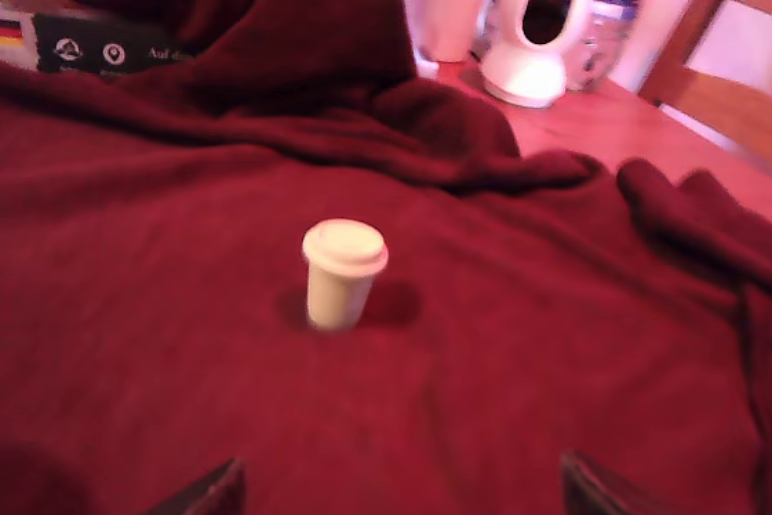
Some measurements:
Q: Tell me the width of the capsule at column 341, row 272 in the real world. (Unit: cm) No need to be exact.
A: 3 centimeters.
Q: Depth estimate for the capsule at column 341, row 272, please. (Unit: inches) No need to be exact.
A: 10 inches.
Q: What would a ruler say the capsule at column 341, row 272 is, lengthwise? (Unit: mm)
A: 47 millimeters.
